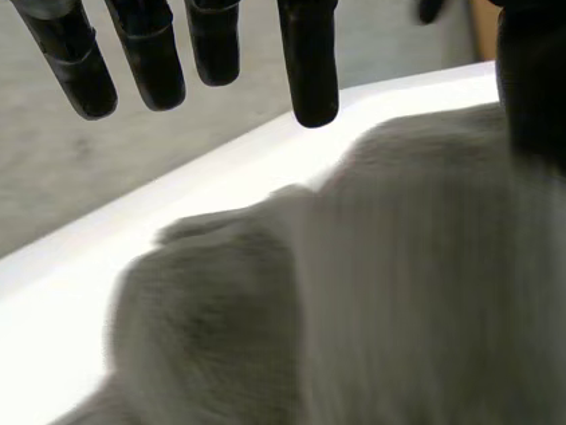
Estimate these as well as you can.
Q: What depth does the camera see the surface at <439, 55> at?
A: 121.8 cm
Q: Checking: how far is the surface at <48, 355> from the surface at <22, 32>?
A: 39.0 cm
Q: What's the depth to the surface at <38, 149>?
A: 60.8 cm
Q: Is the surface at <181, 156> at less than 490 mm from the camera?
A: no
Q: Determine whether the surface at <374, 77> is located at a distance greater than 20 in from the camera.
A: yes
